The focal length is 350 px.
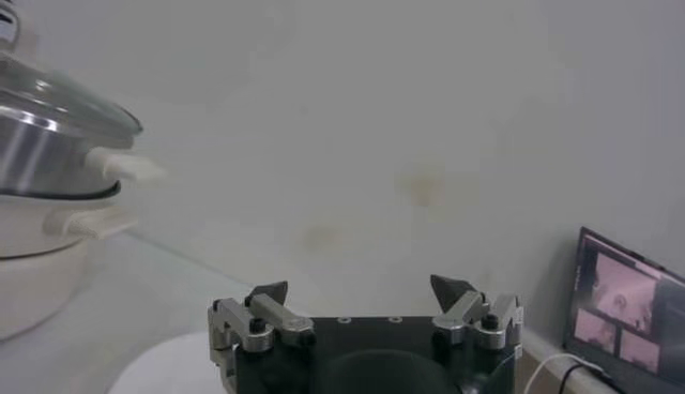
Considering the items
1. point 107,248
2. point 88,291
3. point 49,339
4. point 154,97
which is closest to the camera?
point 49,339

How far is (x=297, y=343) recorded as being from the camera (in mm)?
149

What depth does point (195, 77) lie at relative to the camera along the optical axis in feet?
2.173

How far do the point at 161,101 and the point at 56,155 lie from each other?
1.396 feet

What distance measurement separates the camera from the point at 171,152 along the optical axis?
661 millimetres

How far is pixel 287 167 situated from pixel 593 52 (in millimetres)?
674

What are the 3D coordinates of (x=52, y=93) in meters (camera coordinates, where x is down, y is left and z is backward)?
(-0.089, 0.238, -0.284)

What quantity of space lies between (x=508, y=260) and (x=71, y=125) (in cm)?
77.9

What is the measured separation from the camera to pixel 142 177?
338 millimetres

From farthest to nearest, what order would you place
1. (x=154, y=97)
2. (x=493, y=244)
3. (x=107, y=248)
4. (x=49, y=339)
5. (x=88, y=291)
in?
(x=493, y=244), (x=154, y=97), (x=107, y=248), (x=88, y=291), (x=49, y=339)

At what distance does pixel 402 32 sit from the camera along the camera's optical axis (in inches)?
26.54

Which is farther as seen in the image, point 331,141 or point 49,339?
point 331,141

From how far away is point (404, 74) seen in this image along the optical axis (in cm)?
68.5

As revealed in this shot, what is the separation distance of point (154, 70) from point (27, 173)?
1.518 ft

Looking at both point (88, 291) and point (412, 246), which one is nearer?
point (88, 291)

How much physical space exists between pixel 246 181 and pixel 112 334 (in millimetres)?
350

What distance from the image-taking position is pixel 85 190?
313mm

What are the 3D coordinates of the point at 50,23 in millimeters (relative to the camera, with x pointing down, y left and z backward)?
(-323, 527, -625)

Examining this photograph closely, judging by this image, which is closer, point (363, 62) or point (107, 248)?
point (107, 248)

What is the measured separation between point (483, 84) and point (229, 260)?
615 mm

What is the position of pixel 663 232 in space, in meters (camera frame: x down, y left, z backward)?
(0.068, -0.733, -0.805)

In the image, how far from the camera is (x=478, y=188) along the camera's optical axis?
0.736m

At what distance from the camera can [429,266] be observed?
2.449 ft
